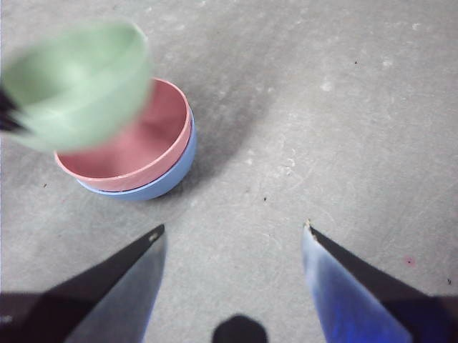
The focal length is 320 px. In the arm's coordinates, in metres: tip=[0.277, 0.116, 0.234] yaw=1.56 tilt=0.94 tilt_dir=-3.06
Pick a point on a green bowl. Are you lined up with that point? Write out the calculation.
Green bowl: at (75, 82)
Where the gripper would land if lowered vertically: (260, 316)
Offset right in the picture ≈ -0.182 m
Offset up in the picture ≈ 0.211 m
Picture right, in the arm's axes = (cos(yaw), sin(yaw)) = (cos(1.56), sin(1.56)) = (0.011, 1.000)
Picture up, in the arm's axes = (-sin(yaw), cos(yaw)) = (-1.000, 0.011)
Move = offset right * picture right + offset up * picture up = -0.182 * (0.011, 1.000) + 0.211 * (-1.000, 0.011) = (-0.213, -0.180) m
Target = tip + move = (0.277, 0.116) + (-0.213, -0.180) = (0.064, -0.064) m
Distance to move = sqrt((-0.213)^2 + (-0.180)^2) = 0.279 m
Lined up (within 0.02 m)? 0.279 >= 0.02, so no
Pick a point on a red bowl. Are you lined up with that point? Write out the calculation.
Red bowl: at (139, 153)
Where the gripper would land if lowered vertically: (260, 316)
Offset right in the picture ≈ -0.153 m
Offset up in the picture ≈ 0.195 m
Picture right, in the arm's axes = (cos(yaw), sin(yaw)) = (cos(1.56), sin(1.56)) = (0.011, 1.000)
Picture up, in the arm's axes = (-sin(yaw), cos(yaw)) = (-1.000, 0.011)
Move = offset right * picture right + offset up * picture up = -0.153 * (0.011, 1.000) + 0.195 * (-1.000, 0.011) = (-0.197, -0.151) m
Target = tip + move = (0.277, 0.116) + (-0.197, -0.151) = (0.080, -0.035) m
Distance to move = sqrt((-0.197)^2 + (-0.151)^2) = 0.248 m
Lined up (within 0.02 m)? 0.248 >= 0.02, so no
